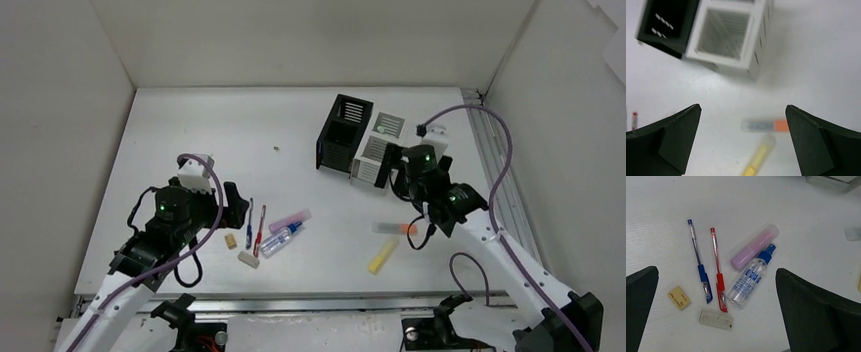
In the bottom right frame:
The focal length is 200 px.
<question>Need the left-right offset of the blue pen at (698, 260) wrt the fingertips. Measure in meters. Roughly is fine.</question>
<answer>left by 0.04</answer>
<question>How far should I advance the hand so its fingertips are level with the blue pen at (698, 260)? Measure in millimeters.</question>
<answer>115</answer>
